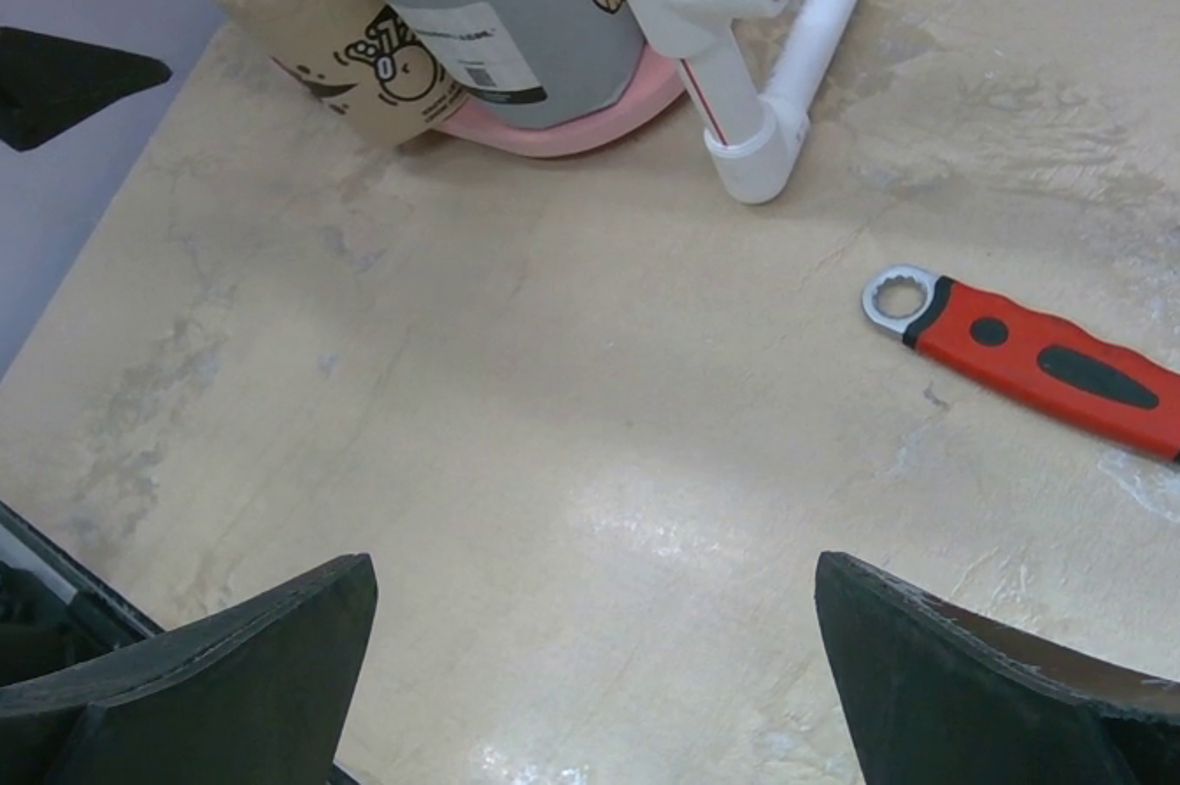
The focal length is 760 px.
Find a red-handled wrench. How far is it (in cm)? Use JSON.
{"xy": [1028, 354], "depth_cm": 29.1}
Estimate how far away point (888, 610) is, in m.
0.110
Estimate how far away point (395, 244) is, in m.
0.482
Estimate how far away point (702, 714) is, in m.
0.305
